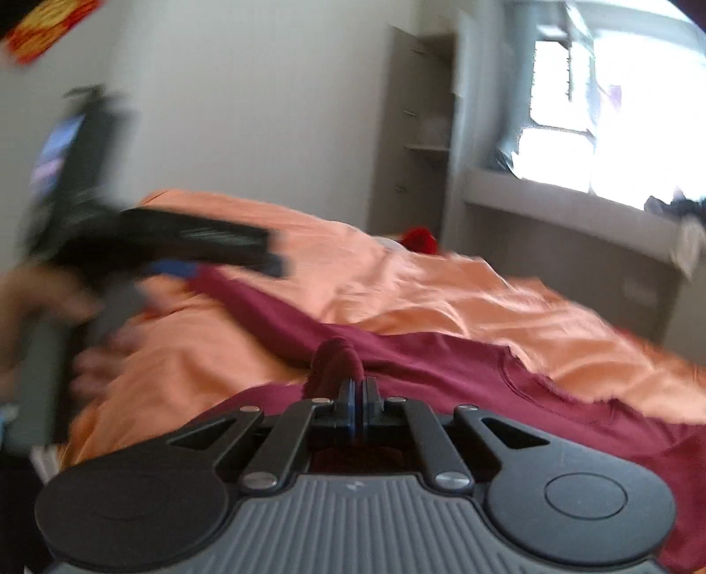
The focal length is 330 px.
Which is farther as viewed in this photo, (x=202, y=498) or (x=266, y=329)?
(x=266, y=329)

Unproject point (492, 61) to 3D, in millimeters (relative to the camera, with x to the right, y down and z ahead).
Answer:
(869, -1596, 1551)

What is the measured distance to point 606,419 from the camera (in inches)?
9.57

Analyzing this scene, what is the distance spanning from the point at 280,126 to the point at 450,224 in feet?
3.565

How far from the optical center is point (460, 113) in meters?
1.493

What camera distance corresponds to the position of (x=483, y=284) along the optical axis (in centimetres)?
63.5

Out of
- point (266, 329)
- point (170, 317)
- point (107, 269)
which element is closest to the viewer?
point (107, 269)

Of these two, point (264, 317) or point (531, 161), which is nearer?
point (264, 317)

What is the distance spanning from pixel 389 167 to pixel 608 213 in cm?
139.6

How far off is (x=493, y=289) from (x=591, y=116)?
205.1 centimetres

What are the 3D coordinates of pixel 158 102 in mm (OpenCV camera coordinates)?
(-917, -929, 1061)

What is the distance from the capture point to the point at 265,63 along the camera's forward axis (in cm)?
130.4

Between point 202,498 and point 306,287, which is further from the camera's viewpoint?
point 306,287

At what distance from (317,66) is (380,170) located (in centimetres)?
80.2

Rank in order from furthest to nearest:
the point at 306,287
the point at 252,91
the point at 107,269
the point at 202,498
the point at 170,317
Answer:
the point at 252,91 → the point at 306,287 → the point at 170,317 → the point at 107,269 → the point at 202,498

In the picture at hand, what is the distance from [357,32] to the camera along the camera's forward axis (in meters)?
1.501

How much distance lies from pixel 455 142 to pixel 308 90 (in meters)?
0.866

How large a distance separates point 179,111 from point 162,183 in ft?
1.179

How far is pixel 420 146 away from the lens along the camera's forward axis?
1999mm

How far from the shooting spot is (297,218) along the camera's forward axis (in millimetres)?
860

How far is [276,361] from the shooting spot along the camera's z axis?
1.105ft

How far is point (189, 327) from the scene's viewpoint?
28.5 centimetres

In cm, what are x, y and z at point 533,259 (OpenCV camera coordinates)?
(119.4, -31.5, 199.1)
